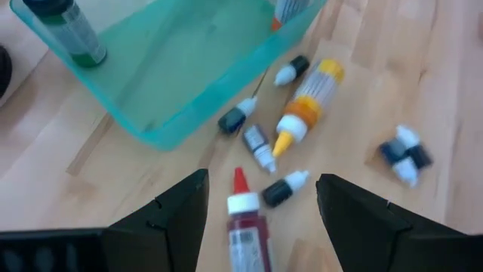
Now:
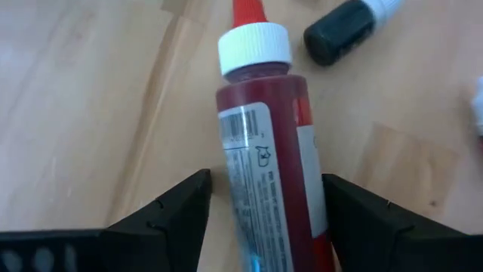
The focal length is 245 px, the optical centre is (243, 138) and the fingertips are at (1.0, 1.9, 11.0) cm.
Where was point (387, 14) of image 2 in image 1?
[297, 188]
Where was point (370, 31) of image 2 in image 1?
[291, 195]
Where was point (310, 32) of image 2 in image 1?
[266, 193]
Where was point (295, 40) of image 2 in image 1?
[260, 196]
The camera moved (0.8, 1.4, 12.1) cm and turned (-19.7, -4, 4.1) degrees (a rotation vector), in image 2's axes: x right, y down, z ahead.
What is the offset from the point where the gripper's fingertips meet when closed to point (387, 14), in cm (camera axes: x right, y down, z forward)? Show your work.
Same point in image 1: (297, 188)
Lens distortion: small
With the camera's turn undone = (297, 188) rotated by (19.7, 4, -4.1) degrees = (315, 98)
Disparity in y = 98 - 14 = 84 px
Pixels from centre = 98 - 138 = -40 px
Depth = (focal length * move down - pixels from centre * move ahead) / disparity = (245 * 1.4 - (-40) * 12.1) / 84 = (343 - (-484)) / 84 = 827 / 84 = 9.8 cm
Right of the camera = (x - centre x) * depth / focal length = (387 - 243) * 9.8 / 245 = 5.8 cm
Down from the camera = (y - centre y) * depth / focal length = (14 - 138) * 9.8 / 245 = -5.0 cm
Offset = (right, down, depth) - fingertips = (5.8, -5.0, 9.8) - (1.0, 1.9, 11.0) = (4.8, -6.9, -1.2) cm
Would the fingertips close on that exact spot? no
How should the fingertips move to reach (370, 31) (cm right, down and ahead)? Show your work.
Same point in image 1: (291, 195)
Lens distortion: small
With the camera's turn undone = (291, 195) rotated by (19.7, 4, -4.1) degrees = (309, 106)
Disparity in y = 106 - 31 = 75 px
Pixels from centre = 106 - 138 = -32 px
Depth = (focal length * move down - pixels from centre * move ahead) / disparity = (245 * 1.4 - (-32) * 12.1) / 75 = (343 - (-387.2)) / 75 = 730.2 / 75 = 9.7 cm
Right of the camera = (x - centre x) * depth / focal length = (370 - 243) * 9.7 / 245 = 5.0 cm
Down from the camera = (y - centre y) * depth / focal length = (31 - 138) * 9.7 / 245 = -4.2 cm
Offset = (right, down, depth) - fingertips = (5.0, -4.2, 9.7) - (1.0, 1.9, 11.0) = (4.0, -6.1, -1.3) cm
Would the fingertips close on that exact spot? no
